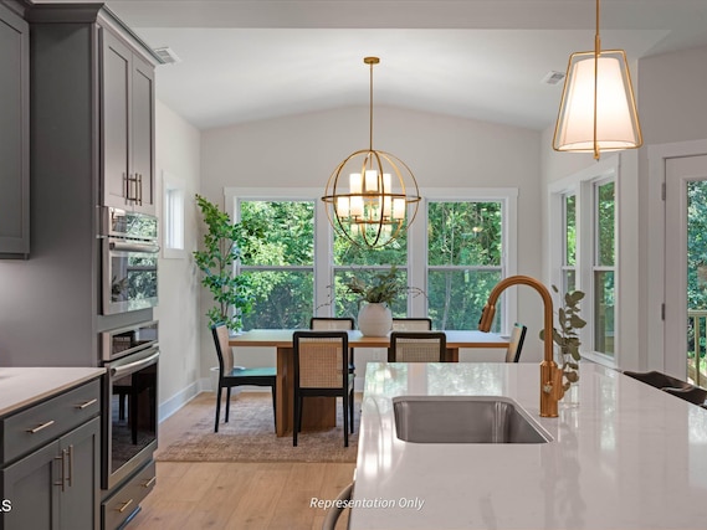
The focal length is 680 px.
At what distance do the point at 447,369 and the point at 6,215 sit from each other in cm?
189

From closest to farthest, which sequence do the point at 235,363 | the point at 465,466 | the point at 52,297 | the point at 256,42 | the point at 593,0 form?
the point at 465,466 < the point at 52,297 < the point at 593,0 < the point at 256,42 < the point at 235,363

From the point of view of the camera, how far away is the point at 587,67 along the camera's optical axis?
196 cm

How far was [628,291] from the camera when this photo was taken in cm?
456

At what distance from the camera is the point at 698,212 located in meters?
4.24

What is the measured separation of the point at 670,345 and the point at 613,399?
2.54 meters

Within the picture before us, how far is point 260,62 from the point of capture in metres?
5.20

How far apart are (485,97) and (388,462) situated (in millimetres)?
5194

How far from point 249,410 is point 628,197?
3762 mm

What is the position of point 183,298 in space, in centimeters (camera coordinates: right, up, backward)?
(-160, -31, -642)

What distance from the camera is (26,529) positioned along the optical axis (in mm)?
2352

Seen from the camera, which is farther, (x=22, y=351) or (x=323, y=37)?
(x=323, y=37)

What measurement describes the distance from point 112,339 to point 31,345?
0.33m

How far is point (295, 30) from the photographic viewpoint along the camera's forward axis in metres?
4.62

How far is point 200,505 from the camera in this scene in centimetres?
377

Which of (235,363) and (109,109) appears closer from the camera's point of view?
(109,109)

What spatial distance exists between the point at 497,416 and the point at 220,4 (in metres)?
2.57

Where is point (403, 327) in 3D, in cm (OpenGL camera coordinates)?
(44, -56, -607)

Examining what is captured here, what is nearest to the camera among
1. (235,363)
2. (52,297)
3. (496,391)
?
(496,391)

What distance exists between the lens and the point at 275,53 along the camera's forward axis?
16.6 ft

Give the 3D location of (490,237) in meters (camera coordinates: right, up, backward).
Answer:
(1.45, 0.29, -7.19)

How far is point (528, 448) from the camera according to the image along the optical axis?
153 cm
